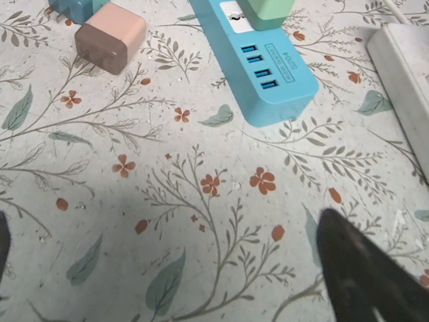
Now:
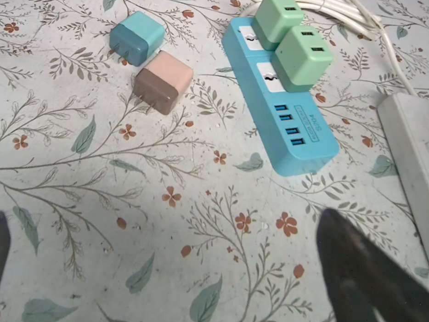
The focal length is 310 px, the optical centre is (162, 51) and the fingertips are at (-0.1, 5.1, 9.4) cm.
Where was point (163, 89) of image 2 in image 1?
[107, 44]
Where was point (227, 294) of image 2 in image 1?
[191, 271]
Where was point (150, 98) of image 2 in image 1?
[96, 58]
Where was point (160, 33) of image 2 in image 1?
out of view
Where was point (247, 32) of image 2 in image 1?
out of view
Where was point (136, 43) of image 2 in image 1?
out of view
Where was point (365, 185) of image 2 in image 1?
[354, 125]
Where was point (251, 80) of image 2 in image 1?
[215, 23]
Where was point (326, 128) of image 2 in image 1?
[304, 67]
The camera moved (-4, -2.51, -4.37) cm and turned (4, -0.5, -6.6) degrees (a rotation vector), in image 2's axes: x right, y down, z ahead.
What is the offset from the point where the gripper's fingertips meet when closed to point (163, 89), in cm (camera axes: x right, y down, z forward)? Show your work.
In image 1: (107, 44)
Lens distortion: small
Without the rotation = (107, 44) rotated by (-4, 0.5, 6.6) degrees = (110, 59)
Shift in x = 110 − 163 = -53 px
Pixels from centre = 110 − 162 = -52 px
Depth = (focal length × move right − pixels from centre × move ahead) / shift = (310 × (-4) − (-52) × (-4.37)) / (-53) = (-1240 − 227.24) / (-53) = -1467.24 / (-53) = 27.7 cm
Right of the camera ≈ 0.1 cm
Down from the camera ≈ 3.2 cm
Offset = (right, down, depth) − fingertips = (0.1, 3.2, 27.7) − (-0.1, 5.1, 9.4) = (0.2, -1.9, 18.3) cm
Would closing now pinch that exact spot? no
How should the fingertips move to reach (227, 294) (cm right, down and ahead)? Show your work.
In image 1: (191, 271)
Lens distortion: small
Without the rotation = (191, 271) rotated by (-4, 0.5, 6.6) degrees = (167, 308)
Shift in x = 167 − 227 = -60 px
Pixels from centre = 167 − 162 = 5 px
Depth = (focal length × move right − pixels from centre × move ahead) / shift = (310 × (-4) − 5 × (-4.37)) / (-60) = (-1240 − (-21.85)) / (-60) = -1218.15 / (-60) = 20.3 cm
Right of the camera ≈ 4.2 cm
Down from the camera ≈ 14.9 cm
Offset = (right, down, depth) − fingertips = (4.2, 14.9, 20.3) − (-0.1, 5.1, 9.4) = (4.3, 9.8, 10.9) cm
Would closing now pinch that exact spot? no
